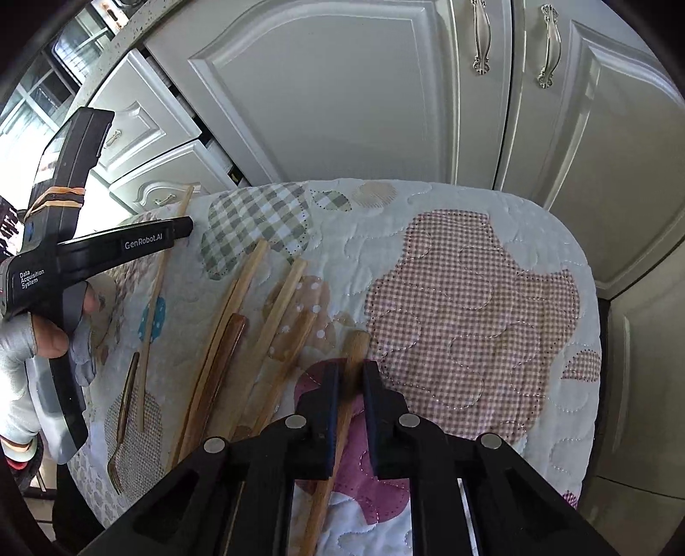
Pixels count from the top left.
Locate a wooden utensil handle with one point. (356, 342)
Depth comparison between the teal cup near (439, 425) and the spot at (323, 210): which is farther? not in frame
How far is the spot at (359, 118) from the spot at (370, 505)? roughly 38.5 cm
